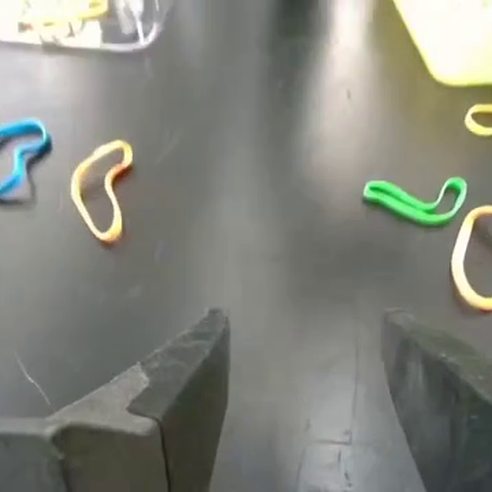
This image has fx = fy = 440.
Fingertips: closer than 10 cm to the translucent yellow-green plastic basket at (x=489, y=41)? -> no
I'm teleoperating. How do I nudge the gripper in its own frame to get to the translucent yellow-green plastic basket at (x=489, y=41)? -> right: 15.0 cm, then up: 8.9 cm, then forward: 25.4 cm
